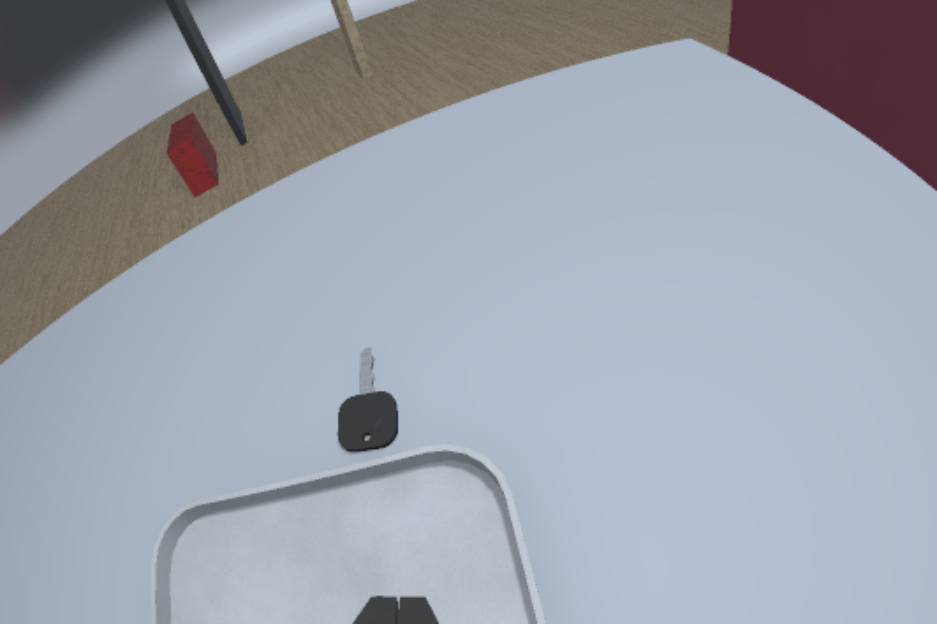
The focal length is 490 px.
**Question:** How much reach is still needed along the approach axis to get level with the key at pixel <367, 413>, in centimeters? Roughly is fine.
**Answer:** About 12 cm.

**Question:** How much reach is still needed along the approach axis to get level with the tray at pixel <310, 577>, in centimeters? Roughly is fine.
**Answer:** About 6 cm.

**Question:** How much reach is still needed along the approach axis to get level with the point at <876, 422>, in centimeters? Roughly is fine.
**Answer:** About 6 cm.

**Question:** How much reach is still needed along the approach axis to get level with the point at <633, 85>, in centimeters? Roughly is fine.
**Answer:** About 32 cm.

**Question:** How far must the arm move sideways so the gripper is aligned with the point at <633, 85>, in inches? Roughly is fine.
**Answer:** 7 in to the right.

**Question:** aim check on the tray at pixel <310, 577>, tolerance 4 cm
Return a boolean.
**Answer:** False

